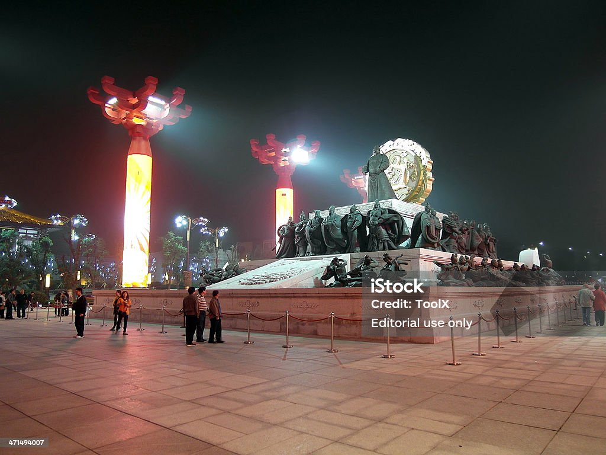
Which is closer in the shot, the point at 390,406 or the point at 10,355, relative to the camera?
the point at 390,406

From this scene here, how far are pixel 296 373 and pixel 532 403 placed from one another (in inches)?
134

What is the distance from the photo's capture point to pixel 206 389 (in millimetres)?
5988

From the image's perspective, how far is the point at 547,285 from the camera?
21156mm

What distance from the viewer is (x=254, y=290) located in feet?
47.7

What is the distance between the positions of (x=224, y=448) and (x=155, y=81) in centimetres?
3122

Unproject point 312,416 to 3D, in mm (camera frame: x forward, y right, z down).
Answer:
(4719, 98, 2019)

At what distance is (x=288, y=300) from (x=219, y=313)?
2.68 meters

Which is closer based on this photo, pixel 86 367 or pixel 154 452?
pixel 154 452

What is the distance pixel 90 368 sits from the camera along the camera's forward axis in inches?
300

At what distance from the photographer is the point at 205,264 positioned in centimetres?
6631

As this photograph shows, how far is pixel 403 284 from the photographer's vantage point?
12.1 meters

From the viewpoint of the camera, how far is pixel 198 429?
14.1 ft

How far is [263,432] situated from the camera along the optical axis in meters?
4.22

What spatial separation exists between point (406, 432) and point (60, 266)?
55.0 metres

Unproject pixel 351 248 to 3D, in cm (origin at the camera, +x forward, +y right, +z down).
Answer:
(1997, 218, 95)

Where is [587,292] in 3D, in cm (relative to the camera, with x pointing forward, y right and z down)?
(1562, 1007, 231)

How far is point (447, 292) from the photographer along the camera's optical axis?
458 inches

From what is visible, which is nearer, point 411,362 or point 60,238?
point 411,362

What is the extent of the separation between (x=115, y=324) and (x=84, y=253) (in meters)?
48.3

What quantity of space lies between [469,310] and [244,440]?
10.5 metres

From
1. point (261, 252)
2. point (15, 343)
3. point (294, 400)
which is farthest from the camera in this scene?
point (261, 252)

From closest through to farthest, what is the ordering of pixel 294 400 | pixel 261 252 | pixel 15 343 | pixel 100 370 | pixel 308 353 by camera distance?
pixel 294 400 → pixel 100 370 → pixel 308 353 → pixel 15 343 → pixel 261 252
